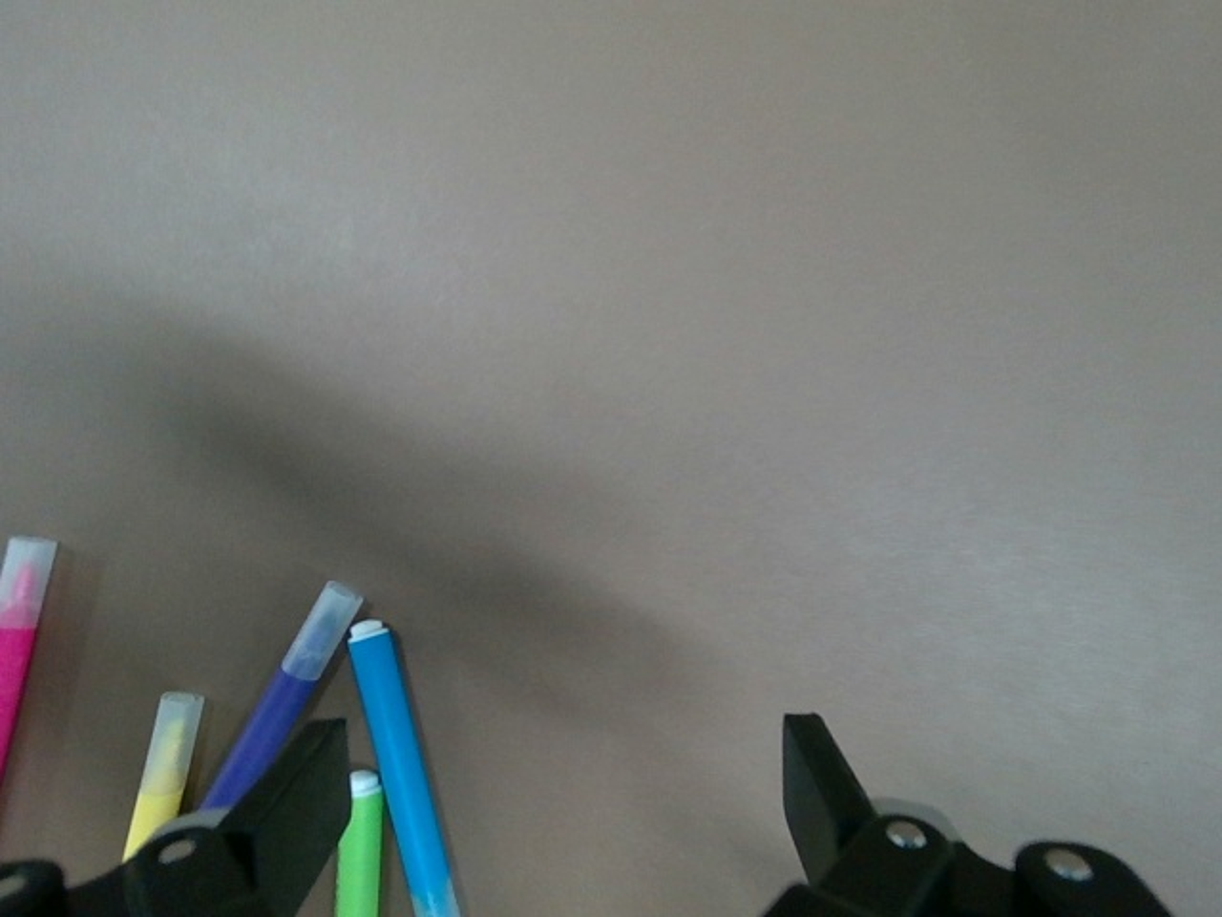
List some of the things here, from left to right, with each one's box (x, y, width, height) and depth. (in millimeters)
pink marker: [0, 537, 57, 242], 294 mm
yellow marker: [122, 692, 82, 168], 274 mm
purple marker: [200, 581, 163, 229], 270 mm
green marker: [336, 770, 48, 147], 255 mm
blue marker: [348, 621, 112, 296], 266 mm

